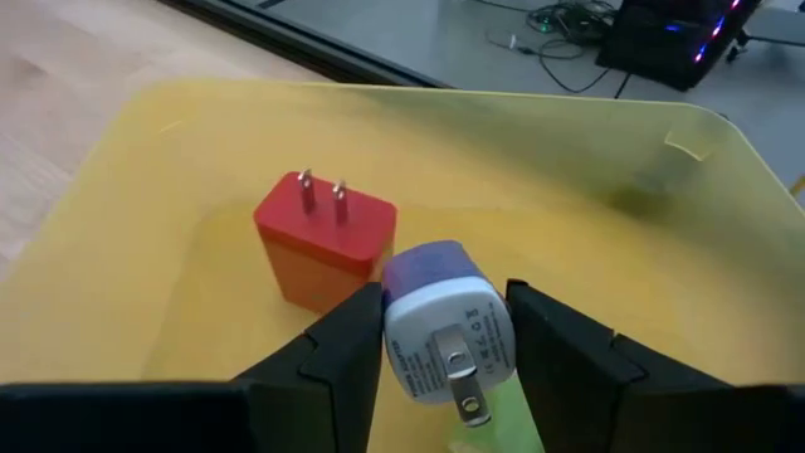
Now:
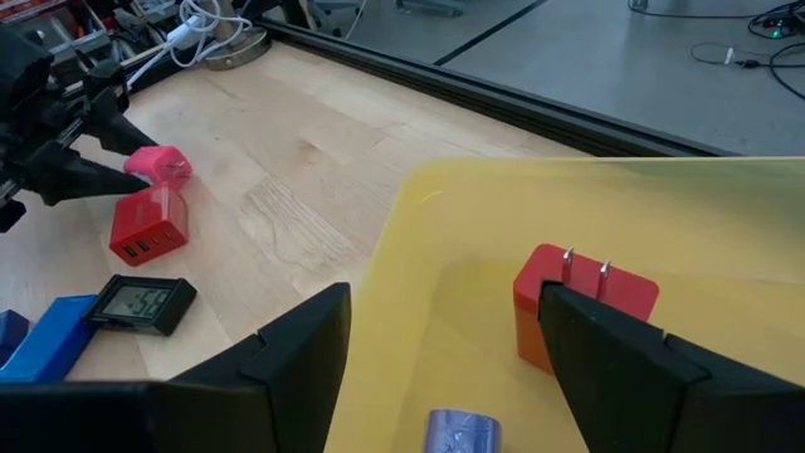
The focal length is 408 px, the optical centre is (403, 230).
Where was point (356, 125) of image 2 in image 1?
[106, 48]
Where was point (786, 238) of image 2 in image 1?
[511, 170]
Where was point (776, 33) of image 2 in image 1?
[544, 28]
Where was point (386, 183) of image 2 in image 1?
hidden
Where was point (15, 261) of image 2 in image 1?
out of view
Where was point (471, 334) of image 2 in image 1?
[233, 280]
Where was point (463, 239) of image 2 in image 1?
[227, 179]
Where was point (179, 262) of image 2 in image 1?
out of view
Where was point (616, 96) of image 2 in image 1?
[427, 66]
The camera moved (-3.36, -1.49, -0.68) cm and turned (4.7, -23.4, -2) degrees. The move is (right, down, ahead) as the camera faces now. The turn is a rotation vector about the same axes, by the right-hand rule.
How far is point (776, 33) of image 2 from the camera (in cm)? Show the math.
In image 1: (544, 28)
Lens distortion: small
Without the rotation = (544, 28) rotated by (-4.7, 23.4, 2) degrees = (773, 29)
Disparity in y = 29 - 33 = -4 px, too small to triangulate
Depth by eye ≈ 177.1 cm
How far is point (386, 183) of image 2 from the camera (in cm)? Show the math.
In image 1: hidden, so can't triangulate
Depth by eye ≈ 30.5 cm
